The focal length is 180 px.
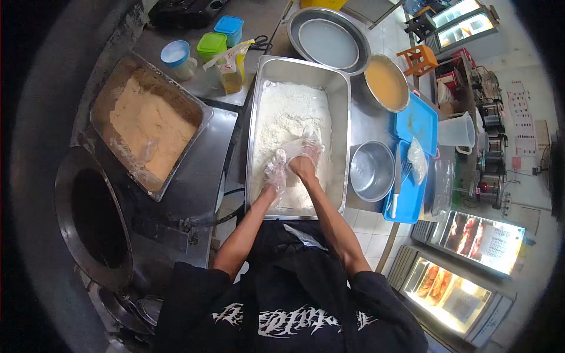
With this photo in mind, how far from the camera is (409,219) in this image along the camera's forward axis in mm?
837

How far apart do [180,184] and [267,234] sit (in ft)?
1.184

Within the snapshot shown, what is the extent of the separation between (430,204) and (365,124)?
2.409ft

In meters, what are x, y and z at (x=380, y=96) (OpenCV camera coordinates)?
(0.393, -0.333, 0.637)

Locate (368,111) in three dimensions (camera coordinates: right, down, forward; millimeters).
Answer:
(389, -306, 768)

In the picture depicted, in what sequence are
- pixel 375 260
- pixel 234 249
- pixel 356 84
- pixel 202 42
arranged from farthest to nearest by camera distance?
pixel 375 260
pixel 356 84
pixel 202 42
pixel 234 249

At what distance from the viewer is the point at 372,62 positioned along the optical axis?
1.943ft

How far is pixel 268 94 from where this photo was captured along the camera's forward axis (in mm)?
637

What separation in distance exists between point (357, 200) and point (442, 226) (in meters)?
1.739

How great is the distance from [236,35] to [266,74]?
0.208 metres

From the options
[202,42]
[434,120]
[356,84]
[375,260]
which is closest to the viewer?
[202,42]

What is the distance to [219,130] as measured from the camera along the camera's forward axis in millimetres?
594

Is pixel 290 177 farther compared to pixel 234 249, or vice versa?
pixel 290 177

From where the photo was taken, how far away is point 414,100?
0.776 m

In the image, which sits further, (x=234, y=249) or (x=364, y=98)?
(x=364, y=98)

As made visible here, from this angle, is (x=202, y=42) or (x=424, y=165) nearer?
(x=202, y=42)

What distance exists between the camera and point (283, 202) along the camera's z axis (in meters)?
0.604

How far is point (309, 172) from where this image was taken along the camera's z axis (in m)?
0.518

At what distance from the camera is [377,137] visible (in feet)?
2.448

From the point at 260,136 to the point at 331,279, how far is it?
48.6 centimetres

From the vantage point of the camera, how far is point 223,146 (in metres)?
0.600

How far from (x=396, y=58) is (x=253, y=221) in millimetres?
2661

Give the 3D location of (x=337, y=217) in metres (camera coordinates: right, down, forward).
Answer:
(0.129, 0.107, 0.447)
